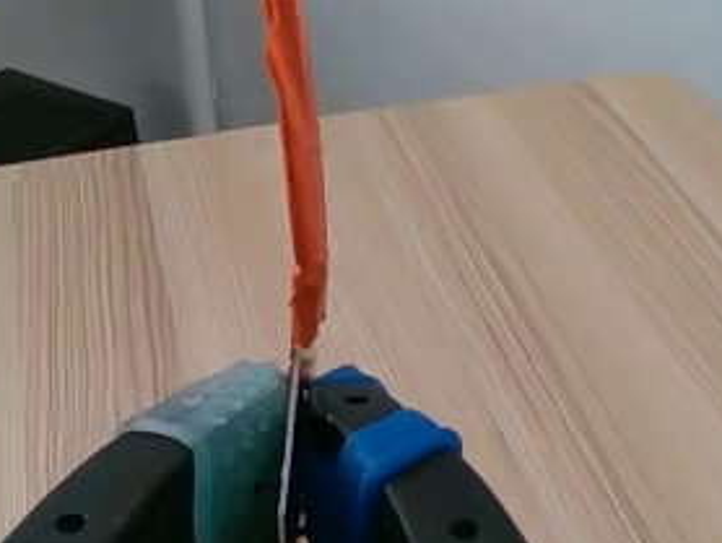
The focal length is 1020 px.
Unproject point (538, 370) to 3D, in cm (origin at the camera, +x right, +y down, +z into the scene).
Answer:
(9.3, 5.2, 52.7)

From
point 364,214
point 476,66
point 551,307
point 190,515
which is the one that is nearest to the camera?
point 190,515

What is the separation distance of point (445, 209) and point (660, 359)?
17.5 cm

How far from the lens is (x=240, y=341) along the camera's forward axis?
1.798 ft

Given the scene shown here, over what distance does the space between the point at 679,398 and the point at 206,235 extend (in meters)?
0.293

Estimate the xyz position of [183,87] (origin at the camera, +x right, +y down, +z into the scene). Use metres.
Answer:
(-0.216, -0.222, 1.279)

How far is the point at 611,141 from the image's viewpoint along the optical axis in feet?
2.306

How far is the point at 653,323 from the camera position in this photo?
0.554 metres

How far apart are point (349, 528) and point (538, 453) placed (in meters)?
0.393

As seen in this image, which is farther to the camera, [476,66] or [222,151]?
[476,66]

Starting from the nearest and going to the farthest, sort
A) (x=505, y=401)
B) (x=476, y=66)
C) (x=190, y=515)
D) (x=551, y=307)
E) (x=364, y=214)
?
(x=190, y=515), (x=505, y=401), (x=551, y=307), (x=364, y=214), (x=476, y=66)

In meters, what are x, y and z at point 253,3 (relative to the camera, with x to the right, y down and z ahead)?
(-0.122, -0.303, 1.207)

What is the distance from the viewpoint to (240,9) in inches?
48.05

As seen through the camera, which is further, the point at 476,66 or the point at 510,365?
the point at 476,66

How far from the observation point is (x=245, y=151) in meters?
0.696

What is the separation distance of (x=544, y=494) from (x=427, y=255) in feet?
0.615

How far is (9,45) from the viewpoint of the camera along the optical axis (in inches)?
55.62

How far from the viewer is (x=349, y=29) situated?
44.98 inches

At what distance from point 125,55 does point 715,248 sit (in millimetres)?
900

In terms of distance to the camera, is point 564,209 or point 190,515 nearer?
point 190,515

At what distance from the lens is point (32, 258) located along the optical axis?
612mm

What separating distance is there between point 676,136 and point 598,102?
6.5 cm

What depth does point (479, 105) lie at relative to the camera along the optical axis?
2.432 ft
